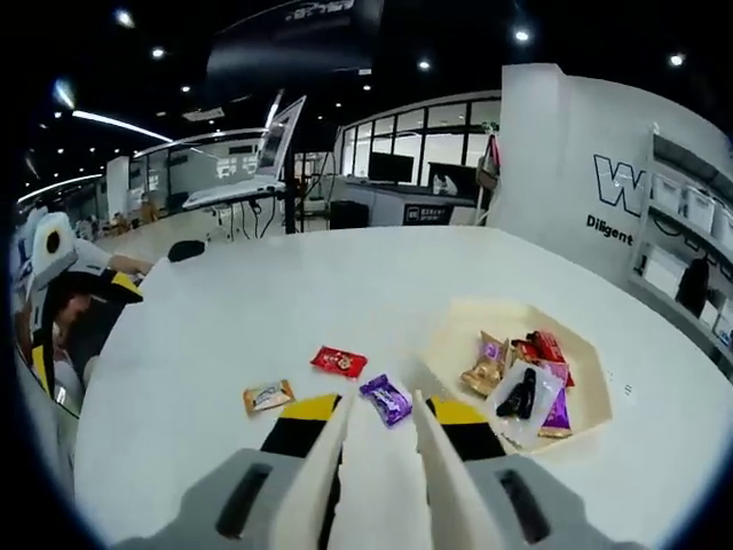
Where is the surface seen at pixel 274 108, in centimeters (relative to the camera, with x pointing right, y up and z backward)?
(-220.6, 371.5, -356.0)

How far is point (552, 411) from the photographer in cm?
14.0

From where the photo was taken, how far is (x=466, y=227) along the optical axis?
884mm

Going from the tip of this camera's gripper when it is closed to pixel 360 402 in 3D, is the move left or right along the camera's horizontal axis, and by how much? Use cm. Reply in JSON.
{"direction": "left", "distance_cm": 2.8}

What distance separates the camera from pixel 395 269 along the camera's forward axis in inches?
16.56

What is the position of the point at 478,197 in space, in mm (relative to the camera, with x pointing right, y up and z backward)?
(1005, 940, -2230)

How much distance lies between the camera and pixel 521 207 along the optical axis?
6.467 feet

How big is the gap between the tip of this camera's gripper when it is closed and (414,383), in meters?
0.08

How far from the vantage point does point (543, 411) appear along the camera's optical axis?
0.454ft

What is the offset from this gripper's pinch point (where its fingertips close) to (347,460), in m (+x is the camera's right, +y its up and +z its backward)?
(-0.034, -0.061, -0.004)

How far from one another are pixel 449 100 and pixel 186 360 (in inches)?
164.19

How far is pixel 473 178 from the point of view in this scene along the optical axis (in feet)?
7.39

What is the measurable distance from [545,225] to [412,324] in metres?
2.29

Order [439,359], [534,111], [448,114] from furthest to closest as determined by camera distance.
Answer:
[448,114], [534,111], [439,359]

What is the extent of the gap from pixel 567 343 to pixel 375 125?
5.74 meters

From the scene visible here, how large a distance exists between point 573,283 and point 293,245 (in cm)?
68.0

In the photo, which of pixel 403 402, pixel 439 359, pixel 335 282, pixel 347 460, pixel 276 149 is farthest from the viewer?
pixel 276 149

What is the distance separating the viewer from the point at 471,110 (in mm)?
2601

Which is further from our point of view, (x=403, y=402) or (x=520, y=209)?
(x=520, y=209)

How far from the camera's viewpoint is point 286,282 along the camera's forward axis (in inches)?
13.50

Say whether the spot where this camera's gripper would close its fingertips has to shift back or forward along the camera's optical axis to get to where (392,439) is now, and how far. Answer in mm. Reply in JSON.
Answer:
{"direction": "forward", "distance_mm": 22}

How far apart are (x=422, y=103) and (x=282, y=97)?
2.67m

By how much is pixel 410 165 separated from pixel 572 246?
1984mm

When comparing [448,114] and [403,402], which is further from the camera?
[448,114]

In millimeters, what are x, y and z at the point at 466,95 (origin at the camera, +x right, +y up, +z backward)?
(1251, 2824, -2518)

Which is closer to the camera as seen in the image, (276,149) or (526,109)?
(276,149)

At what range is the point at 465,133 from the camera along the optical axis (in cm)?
282.9
